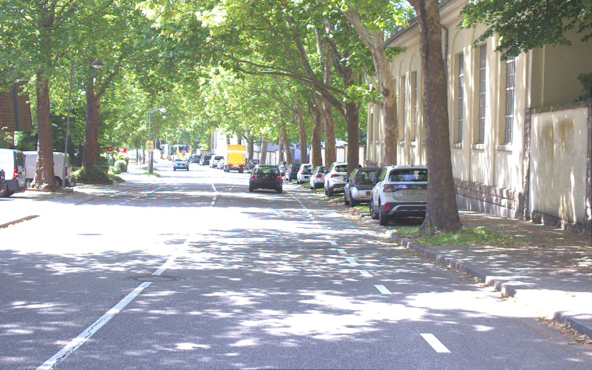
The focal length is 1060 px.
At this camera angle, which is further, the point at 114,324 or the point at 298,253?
the point at 298,253

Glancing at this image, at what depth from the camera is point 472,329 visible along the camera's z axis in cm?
998

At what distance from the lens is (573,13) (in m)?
25.4

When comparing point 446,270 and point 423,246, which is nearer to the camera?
point 446,270

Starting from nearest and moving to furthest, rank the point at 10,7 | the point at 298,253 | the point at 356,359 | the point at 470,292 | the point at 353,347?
the point at 356,359 → the point at 353,347 → the point at 470,292 → the point at 298,253 → the point at 10,7

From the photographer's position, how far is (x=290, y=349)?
8.77 meters

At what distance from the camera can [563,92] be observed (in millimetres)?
28084

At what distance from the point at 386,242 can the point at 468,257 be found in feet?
14.3

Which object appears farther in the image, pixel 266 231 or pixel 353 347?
pixel 266 231

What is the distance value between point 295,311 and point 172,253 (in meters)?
6.85

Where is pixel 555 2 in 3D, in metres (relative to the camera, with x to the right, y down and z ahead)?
(6.21, -4.23, 25.08)

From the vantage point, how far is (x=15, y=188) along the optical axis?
3960 centimetres

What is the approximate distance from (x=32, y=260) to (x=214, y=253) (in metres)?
3.09

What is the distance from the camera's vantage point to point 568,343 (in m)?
9.31

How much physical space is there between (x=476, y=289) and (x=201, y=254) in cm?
580

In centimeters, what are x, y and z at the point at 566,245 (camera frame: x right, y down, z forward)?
(493, 115, 1908)

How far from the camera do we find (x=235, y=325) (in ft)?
32.6

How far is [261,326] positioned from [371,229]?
1591 cm

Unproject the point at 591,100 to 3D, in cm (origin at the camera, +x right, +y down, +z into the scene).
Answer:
(638, -173, 2268)

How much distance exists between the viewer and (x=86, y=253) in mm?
17289

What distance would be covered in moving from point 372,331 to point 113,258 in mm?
7860

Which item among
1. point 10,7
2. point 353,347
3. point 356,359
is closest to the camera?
point 356,359

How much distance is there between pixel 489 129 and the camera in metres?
35.3
